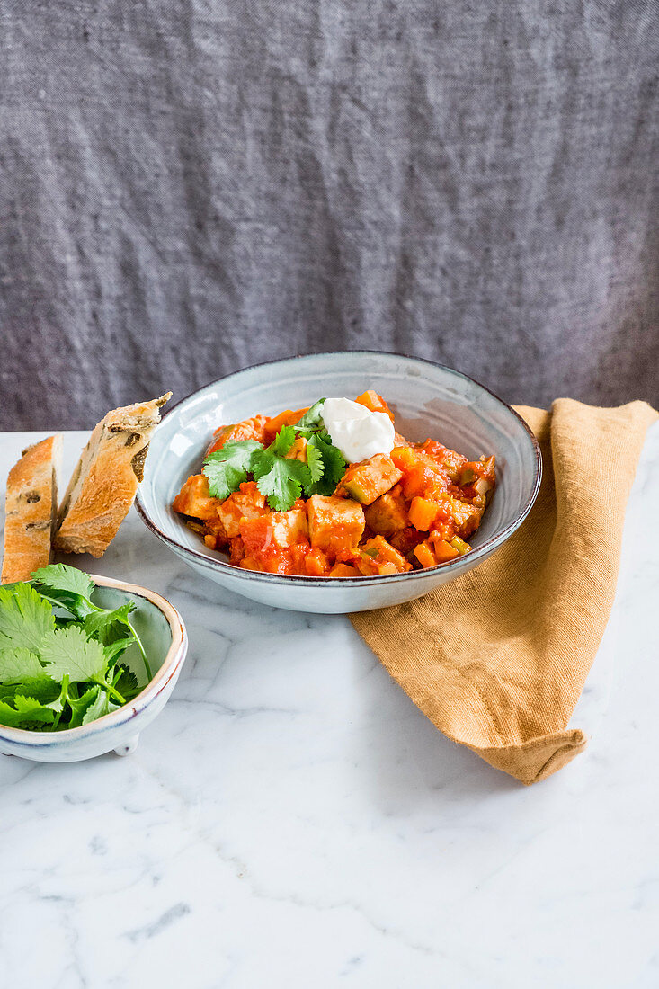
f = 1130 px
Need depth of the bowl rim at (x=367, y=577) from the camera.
About 52.3 cm.
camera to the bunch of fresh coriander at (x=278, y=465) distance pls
About 60.0 cm.
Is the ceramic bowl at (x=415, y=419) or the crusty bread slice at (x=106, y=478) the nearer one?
The crusty bread slice.
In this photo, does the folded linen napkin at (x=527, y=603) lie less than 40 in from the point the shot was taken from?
Yes.
